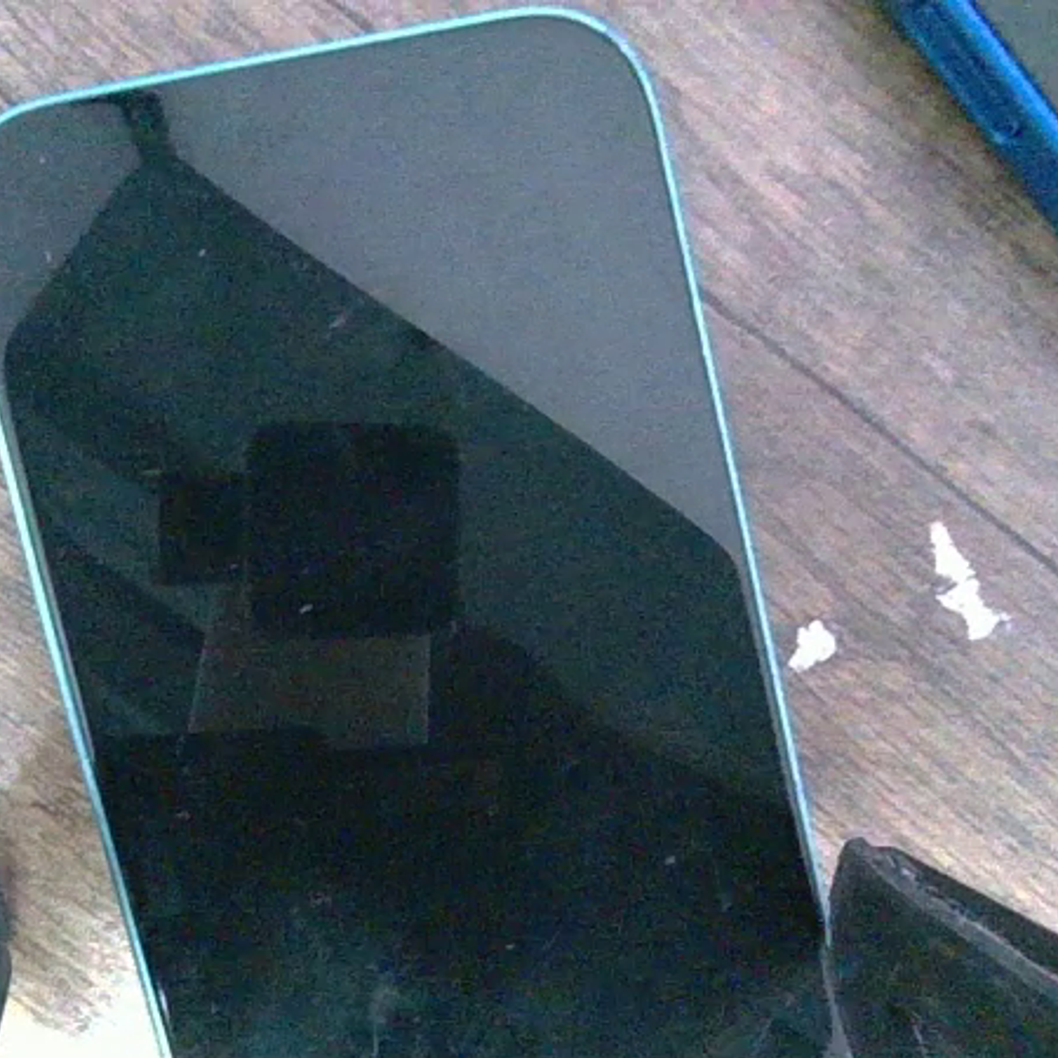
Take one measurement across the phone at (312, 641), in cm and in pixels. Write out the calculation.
Physical span ≈ 7.3 cm
Opposite edges: (63, 695), (750, 547)
Span in pixels = √((750 − 63)² + (695 − 547)²) = 703 px
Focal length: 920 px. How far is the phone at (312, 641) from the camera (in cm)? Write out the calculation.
Distance = focal length × physical span ÷ span in pixels = 920 × 7.3 ÷ 703 = 9.6 cm
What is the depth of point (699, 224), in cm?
10.1
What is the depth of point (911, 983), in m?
0.079
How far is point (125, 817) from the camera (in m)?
0.092
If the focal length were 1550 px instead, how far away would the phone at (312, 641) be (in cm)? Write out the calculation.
Distance = focal length × physical span ÷ span in pixels = 1550 × 7.3 ÷ 703 = 16.1 cm
